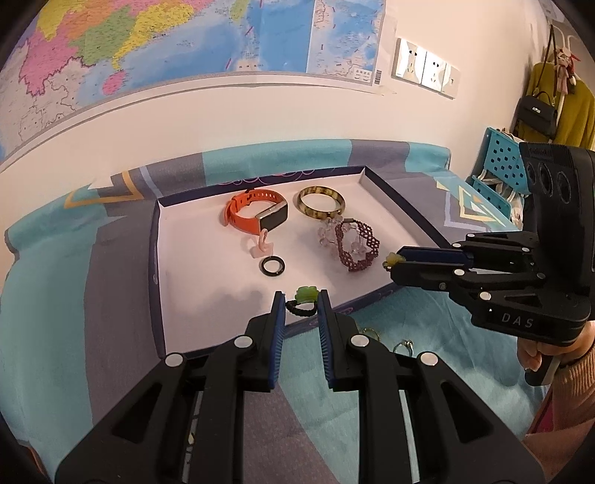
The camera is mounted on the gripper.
If you measured from the camera, would the green carved flower charm seen at [306, 294] or the spot at pixel [190, 239] be closer?
the green carved flower charm seen at [306, 294]

How far off is the spot at pixel [238, 375] from whoever took this picture?
6.4 centimetres

Compared with the spot at pixel [231, 67], is the spot at pixel [443, 190] closer to the camera? (Y/N)
N

Let me know whether the spot at pixel [164, 110] is farther from the camera than 57 centimetres. (Y/N)
N

Order the spot at pixel [363, 95] and the spot at pixel [354, 216] by distance to the camera: which is closest?
the spot at pixel [354, 216]

